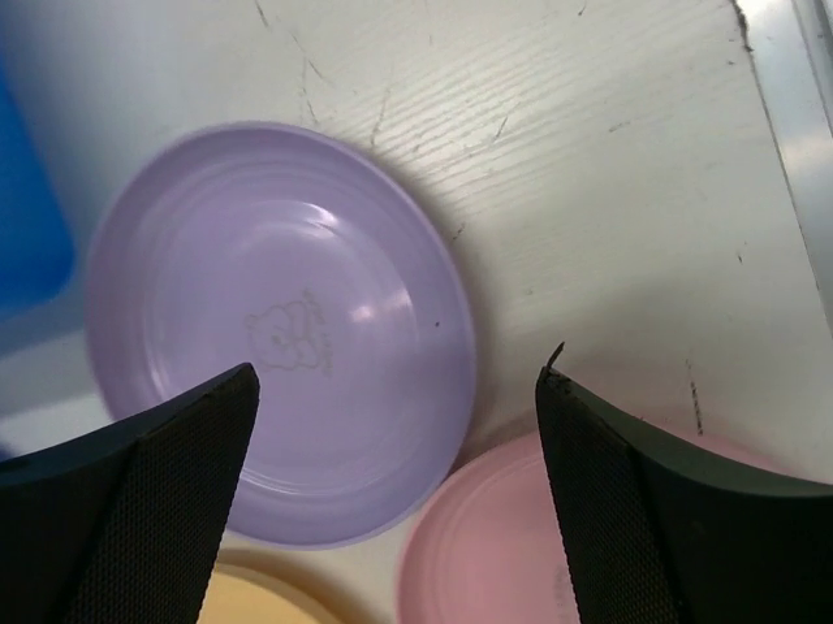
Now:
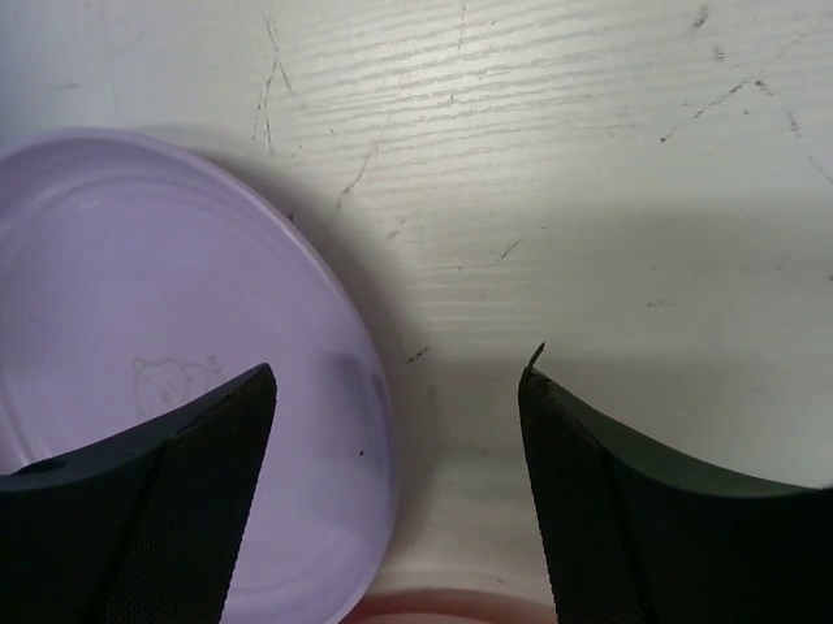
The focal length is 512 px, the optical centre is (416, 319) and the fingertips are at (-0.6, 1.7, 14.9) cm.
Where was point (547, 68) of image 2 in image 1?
out of view
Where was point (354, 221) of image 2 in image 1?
[387, 149]
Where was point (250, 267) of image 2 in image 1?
[320, 212]
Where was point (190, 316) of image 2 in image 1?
[283, 266]
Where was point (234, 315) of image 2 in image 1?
[316, 254]
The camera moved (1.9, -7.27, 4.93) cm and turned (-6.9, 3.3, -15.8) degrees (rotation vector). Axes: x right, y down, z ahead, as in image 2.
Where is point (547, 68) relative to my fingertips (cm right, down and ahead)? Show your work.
Same point in image 1: out of view, so can't triangulate
Depth by eye: about 13.8 cm
Right of the camera: about 3.6 cm
Down from the camera: about -6.9 cm
Offset = (right, down, depth) - fingertips = (3.6, -6.9, 13.8) - (-0.6, 1.7, 14.9) = (4.2, -8.6, -1.1) cm
Between the fingers? no
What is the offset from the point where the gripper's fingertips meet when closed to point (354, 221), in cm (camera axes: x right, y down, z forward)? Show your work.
Same point in image 1: (387, 149)
Lens distortion: small
Corrected for the turn = (387, 149) rotated by (6.9, -3.3, 15.8) degrees = (414, 72)
Parallax in y = 72 - 221 = -149 px
Pixels from centre = 72 - 319 = -247 px
Depth = (focal length * move down - pixels from centre * move ahead) / parallax = (512 * (-7.27) - (-247) * 4.93) / (-149) = (-3722.24 - (-1217.71)) / (-149) = -2504.53 / (-149) = 16.8 cm
Right of the camera = (x - centre x) * depth / focal length = (354 - 416) * 16.8 / 512 = -2.0 cm
Down from the camera = (y - centre y) * depth / focal length = (221 - 319) * 16.8 / 512 = -3.2 cm
Offset = (right, down, depth) - fingertips = (-2.0, -3.2, 16.8) - (-0.6, 1.7, 14.9) = (-1.4, -4.9, 1.9) cm
Between the fingers? no
